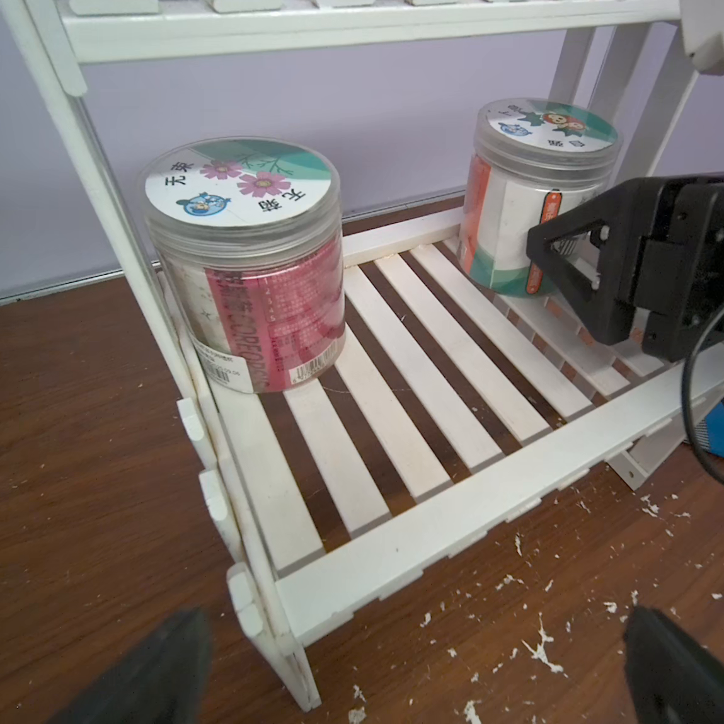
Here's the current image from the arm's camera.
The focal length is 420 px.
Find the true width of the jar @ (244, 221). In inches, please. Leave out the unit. 3
